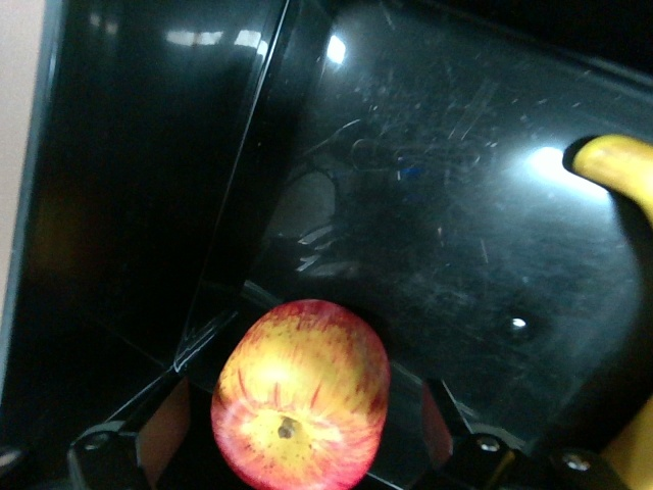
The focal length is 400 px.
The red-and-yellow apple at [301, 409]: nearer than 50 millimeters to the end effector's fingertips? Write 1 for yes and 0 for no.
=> 1
